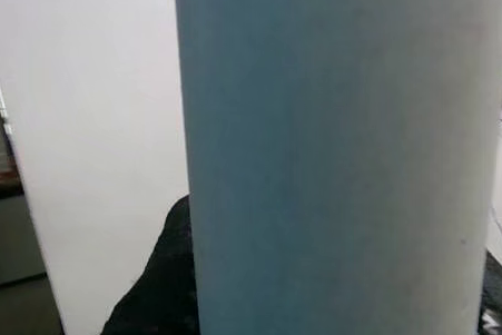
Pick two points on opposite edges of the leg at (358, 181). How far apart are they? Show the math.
True span: about 4.0 cm
Opposite edges: (189, 181), (492, 181)
Apparent span = 492 - 189 = 303 px
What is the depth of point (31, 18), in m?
0.775
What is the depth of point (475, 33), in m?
0.051
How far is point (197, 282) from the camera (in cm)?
5.9
